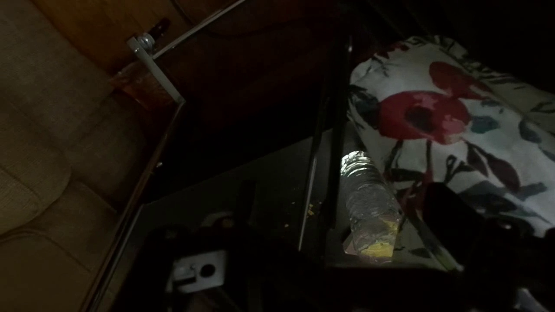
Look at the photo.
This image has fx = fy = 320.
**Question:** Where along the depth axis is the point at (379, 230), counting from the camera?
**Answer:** 39.7 centimetres

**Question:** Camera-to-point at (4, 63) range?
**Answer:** 61.4 centimetres

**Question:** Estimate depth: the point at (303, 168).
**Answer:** 46.4 centimetres

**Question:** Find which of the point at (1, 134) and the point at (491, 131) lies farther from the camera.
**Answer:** The point at (1, 134)

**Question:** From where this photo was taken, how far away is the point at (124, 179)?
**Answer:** 77.8 centimetres

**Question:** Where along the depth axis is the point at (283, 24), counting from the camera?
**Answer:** 79.6 centimetres

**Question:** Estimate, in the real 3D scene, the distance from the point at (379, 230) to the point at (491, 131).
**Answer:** 23.6 centimetres

